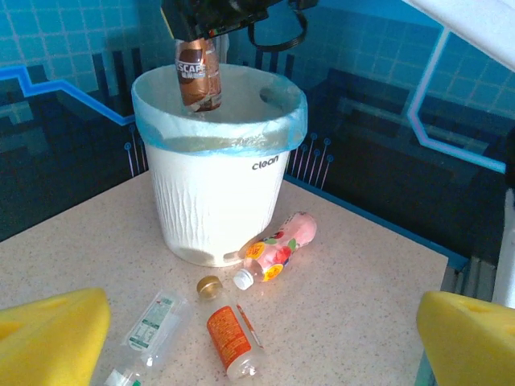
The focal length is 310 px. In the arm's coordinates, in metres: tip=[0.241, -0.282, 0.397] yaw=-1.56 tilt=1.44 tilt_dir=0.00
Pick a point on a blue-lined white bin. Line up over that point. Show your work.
Blue-lined white bin: pixel (221, 202)
Where the gripper would land: below the image
Offset right in the image ≈ -0.038 m
Offset up in the image ≈ 0.329 m
Image right, in the arm's axes = (cos(yaw), sin(yaw)) = (cos(-1.56), sin(-1.56)) = (0.011, -1.000)
Image up, in the arm's axes = (-sin(yaw), cos(yaw)) = (1.000, 0.011)
Move = offset right × image right + offset up × image up = -0.038 × (0.011, -1.000) + 0.329 × (1.000, 0.011) = (0.329, 0.042) m
Goal = tip + move = (0.241, -0.282) + (0.329, 0.042) = (0.570, -0.240) m
Length of the move = √(0.329² + 0.042²) = 0.332 m
Already lined up (within 0.02 m)? 0.332 ≥ 0.02, so no
